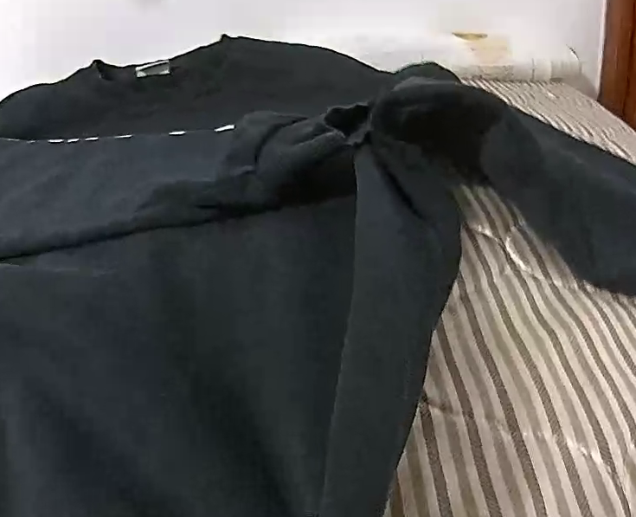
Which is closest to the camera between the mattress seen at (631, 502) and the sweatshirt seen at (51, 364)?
mattress

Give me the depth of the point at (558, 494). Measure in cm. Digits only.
16.5

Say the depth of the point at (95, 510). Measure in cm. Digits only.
15.2

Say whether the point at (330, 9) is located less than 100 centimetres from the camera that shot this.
yep

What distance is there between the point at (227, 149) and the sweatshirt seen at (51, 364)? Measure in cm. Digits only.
17.9

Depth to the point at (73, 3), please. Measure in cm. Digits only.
55.4

